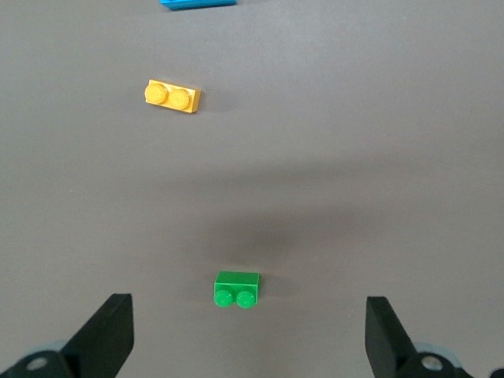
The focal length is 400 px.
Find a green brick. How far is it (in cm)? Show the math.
Location: (238, 289)
Endpoints: (213, 288), (258, 291)
Span in pixels = √((258 − 213)² + (291 − 288)²) = 45 px
Actual span ≈ 6.4 cm
Depth = focal length × actual span ÷ span in pixels = 400 × 6.4 ÷ 45 = 56.9 cm
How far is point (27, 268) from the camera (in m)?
0.604
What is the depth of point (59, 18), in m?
0.540
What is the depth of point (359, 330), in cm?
61.0
